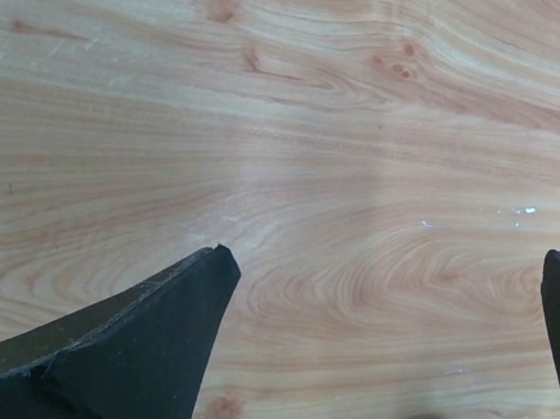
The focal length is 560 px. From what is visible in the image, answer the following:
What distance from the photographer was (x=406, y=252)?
0.27m

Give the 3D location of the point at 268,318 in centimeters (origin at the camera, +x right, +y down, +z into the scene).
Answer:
(-0.4, 4.6, 24.1)

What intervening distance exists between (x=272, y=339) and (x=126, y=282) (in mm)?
66

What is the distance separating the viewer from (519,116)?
0.29 metres

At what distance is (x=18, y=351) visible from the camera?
88 mm

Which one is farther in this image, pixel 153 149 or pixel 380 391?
pixel 380 391

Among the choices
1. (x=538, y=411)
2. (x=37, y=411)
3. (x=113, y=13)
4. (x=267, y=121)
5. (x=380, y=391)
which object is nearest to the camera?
(x=37, y=411)

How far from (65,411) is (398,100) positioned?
20.5 cm

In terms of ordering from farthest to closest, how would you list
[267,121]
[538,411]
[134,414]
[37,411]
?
[538,411] → [267,121] → [134,414] → [37,411]

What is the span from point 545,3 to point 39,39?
249mm

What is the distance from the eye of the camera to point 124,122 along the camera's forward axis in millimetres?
205

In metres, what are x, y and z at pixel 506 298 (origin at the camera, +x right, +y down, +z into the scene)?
(0.131, 0.052, 0.307)

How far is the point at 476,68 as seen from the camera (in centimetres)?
27.1

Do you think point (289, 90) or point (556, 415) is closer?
point (289, 90)

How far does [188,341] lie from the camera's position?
0.13 meters

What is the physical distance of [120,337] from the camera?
0.318 ft

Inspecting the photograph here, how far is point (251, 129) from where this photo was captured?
0.738 ft

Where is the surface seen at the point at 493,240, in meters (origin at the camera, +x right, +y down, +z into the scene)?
(0.118, 0.018, 0.294)

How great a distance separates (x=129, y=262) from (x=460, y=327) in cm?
17.6

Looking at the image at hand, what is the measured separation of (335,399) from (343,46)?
16.1 centimetres

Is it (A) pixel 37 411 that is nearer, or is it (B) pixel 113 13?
(A) pixel 37 411

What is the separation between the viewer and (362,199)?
9.95 inches

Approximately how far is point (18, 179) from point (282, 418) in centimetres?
14.3
